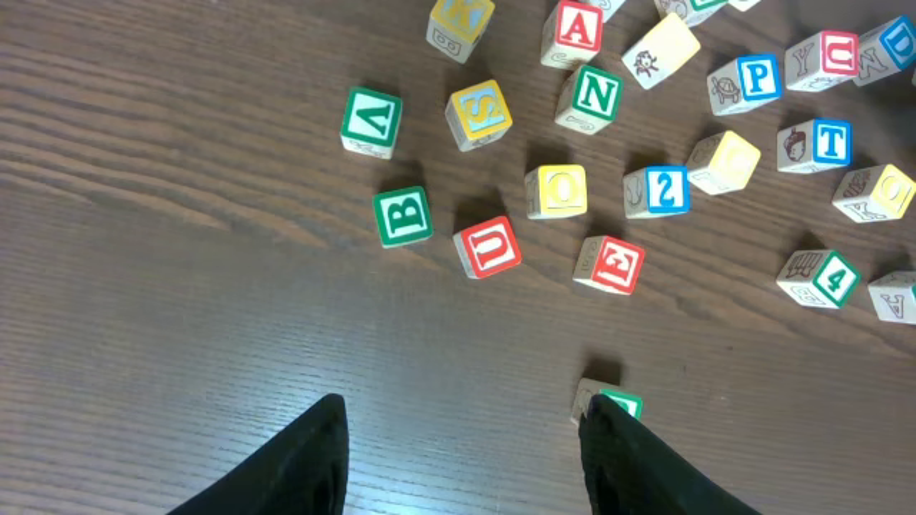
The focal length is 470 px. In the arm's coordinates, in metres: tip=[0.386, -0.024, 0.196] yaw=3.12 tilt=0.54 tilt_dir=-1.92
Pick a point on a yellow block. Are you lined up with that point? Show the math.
Yellow block: at (895, 188)
Where the gripper would land: (400, 327)
Offset right in the picture ≈ 0.340 m
Offset up in the picture ≈ 0.096 m
Picture right, in the arm's axes = (cos(yaw), sin(yaw)) = (cos(3.12), sin(3.12)) = (-1.000, 0.022)
Picture up, in the arm's axes = (-sin(yaw), cos(yaw)) = (-0.022, -1.000)
Move = offset right · picture right + offset up · picture up = 0.340 · (-1.000, 0.022) + 0.096 · (-0.022, -1.000) = (-0.342, -0.089) m
New position = tip + move = (0.386, -0.024) + (-0.342, -0.089) = (0.044, -0.113) m
Length of the move = √((-0.342)² + (-0.089)²) = 0.353 m
Lined up (within 0.02 m)? 0.353 ≥ 0.02, so no
